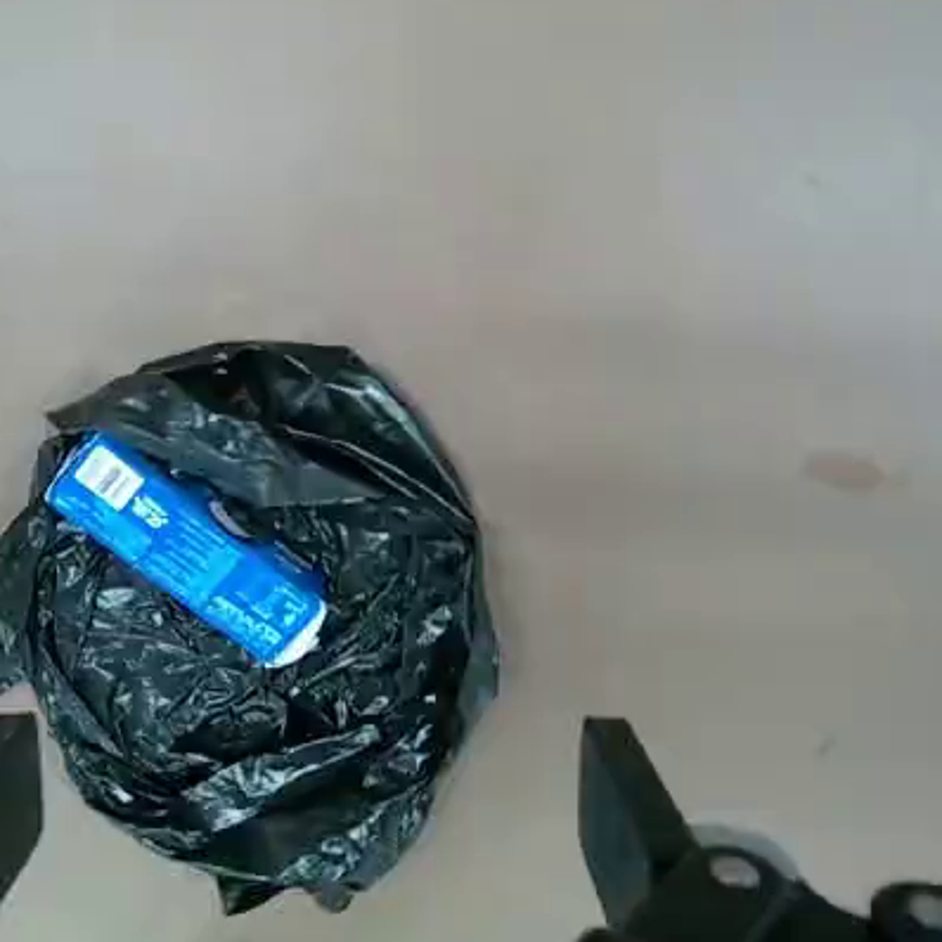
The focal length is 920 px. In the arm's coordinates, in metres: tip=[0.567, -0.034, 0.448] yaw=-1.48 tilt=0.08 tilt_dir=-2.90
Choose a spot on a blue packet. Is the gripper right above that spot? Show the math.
Blue packet: pixel (247, 588)
Spot straight below the gripper: (353, 379)
Offset right in the image ≈ -0.067 m
Offset up in the image ≈ -0.124 m
Image right, in the arm's axes = (cos(yaw), sin(yaw)) = (cos(-1.48), sin(-1.48)) = (0.091, -0.996)
Image up, in the arm's axes = (-sin(yaw), cos(yaw)) = (0.996, 0.091)
Move = offset right · image right + offset up · image up = -0.067 · (0.091, -0.996) + (-0.124) · (0.996, 0.091) = (-0.130, 0.055) m
Goal = tip + move = (0.567, -0.034) + (-0.130, 0.055) = (0.437, 0.021) m
Length of the move = √((-0.130)² + 0.055²) = 0.141 m
Lined up (within 0.02 m)? 0.141 ≥ 0.02, so no
